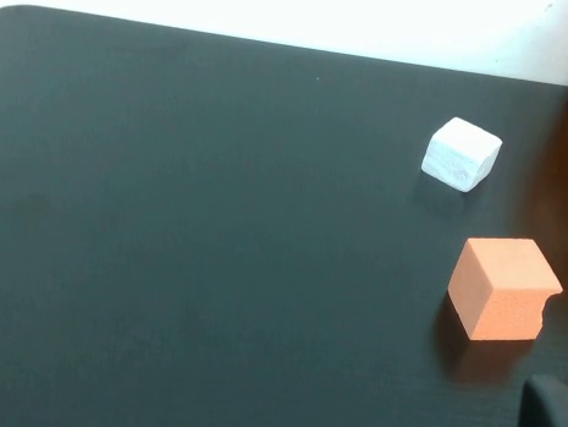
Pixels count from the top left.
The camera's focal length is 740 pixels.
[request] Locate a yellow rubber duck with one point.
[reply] Not visible
[request] Find the depth of the spot at pixel (397, 152). Measure in cm.
[reply] 49.9 centimeters
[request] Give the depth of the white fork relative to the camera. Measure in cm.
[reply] White fork not visible
[request] Can you tell me whether the spot at pixel (97, 345) or the white cube is closer to the camera?
[reply] The spot at pixel (97, 345)
